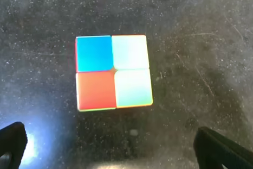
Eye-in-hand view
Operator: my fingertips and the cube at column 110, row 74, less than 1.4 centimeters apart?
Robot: Nope.
